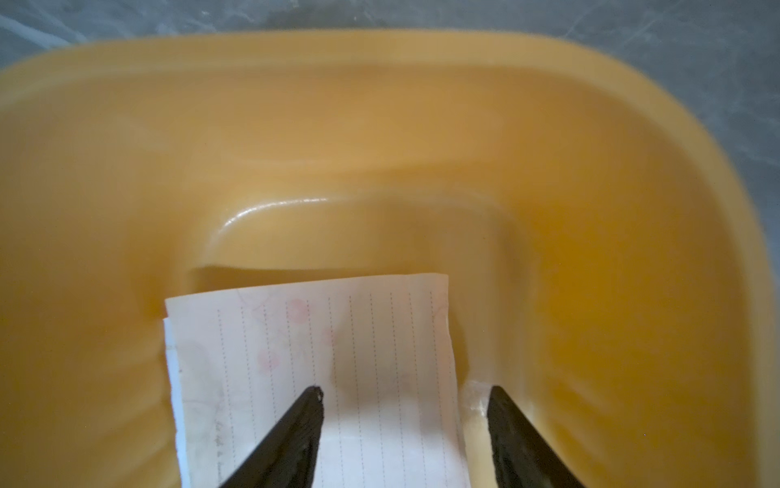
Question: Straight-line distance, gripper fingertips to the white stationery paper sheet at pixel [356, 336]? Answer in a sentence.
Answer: The gap between the jaw tips and the white stationery paper sheet at pixel [356, 336] is about 27 millimetres.

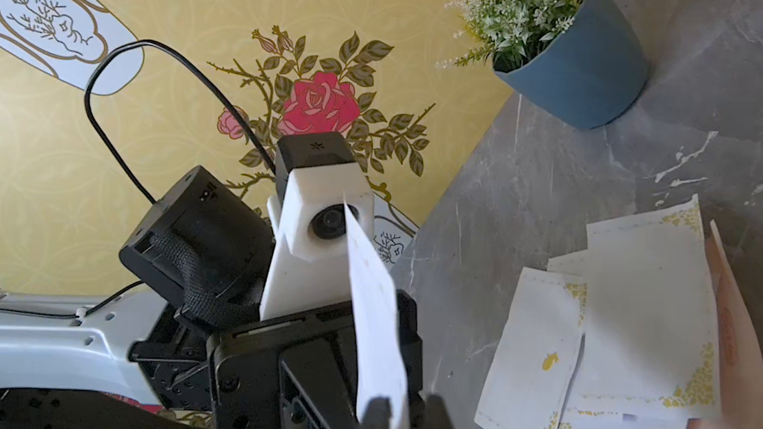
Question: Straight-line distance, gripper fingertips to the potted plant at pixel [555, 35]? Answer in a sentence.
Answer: The gap between the jaw tips and the potted plant at pixel [555, 35] is about 417 millimetres.

